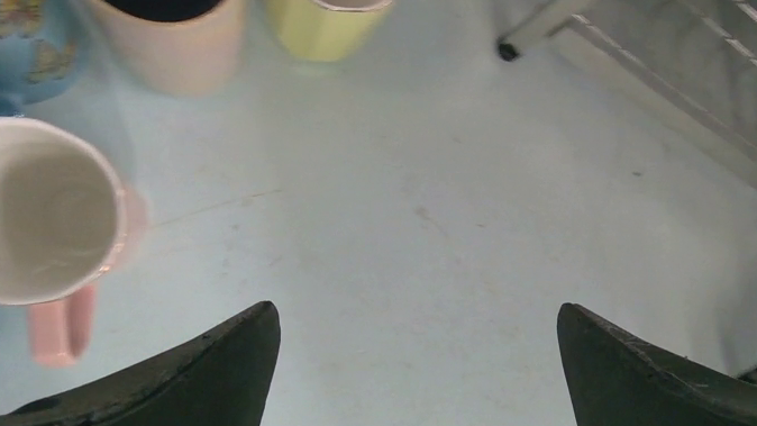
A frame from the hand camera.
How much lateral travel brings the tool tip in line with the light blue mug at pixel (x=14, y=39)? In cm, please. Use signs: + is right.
-19.8
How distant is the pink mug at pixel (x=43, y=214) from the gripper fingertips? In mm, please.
268
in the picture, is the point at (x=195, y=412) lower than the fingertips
yes
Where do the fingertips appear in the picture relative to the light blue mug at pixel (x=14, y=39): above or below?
below
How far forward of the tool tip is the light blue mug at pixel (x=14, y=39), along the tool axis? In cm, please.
15.1
